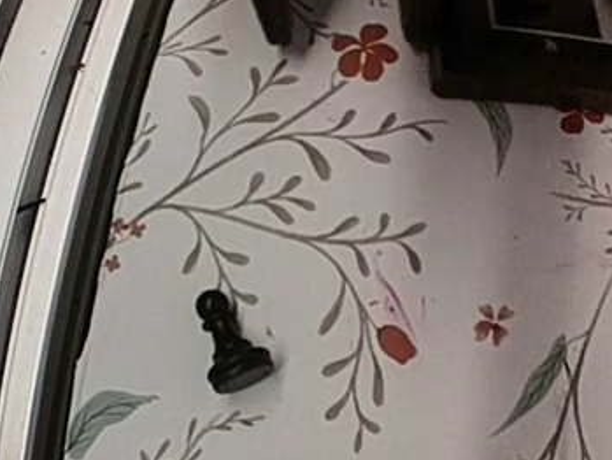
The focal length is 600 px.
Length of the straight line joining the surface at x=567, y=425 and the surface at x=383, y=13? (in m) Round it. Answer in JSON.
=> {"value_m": 0.12}
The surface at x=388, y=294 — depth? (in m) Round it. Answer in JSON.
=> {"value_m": 0.15}
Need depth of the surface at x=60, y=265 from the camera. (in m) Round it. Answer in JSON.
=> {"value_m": 0.15}
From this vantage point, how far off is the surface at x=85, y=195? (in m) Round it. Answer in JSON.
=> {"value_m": 0.15}
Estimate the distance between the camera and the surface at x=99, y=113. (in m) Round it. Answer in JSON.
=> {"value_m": 0.16}
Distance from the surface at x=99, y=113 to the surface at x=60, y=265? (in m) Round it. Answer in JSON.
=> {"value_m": 0.04}
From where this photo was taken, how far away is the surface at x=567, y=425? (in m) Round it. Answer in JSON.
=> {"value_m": 0.14}
